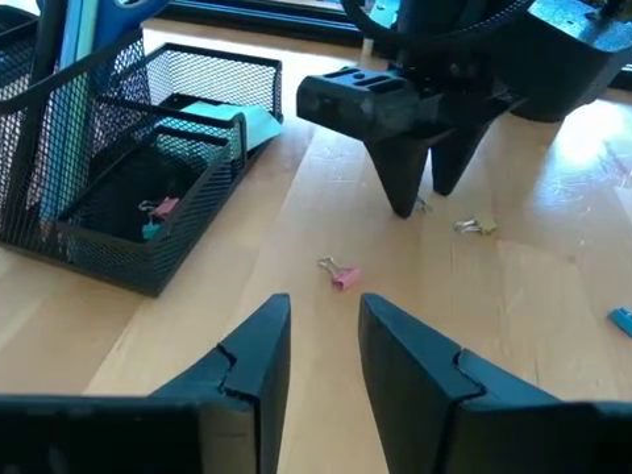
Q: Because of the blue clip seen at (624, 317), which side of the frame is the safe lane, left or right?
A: left
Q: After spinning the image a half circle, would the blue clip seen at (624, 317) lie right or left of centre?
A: left
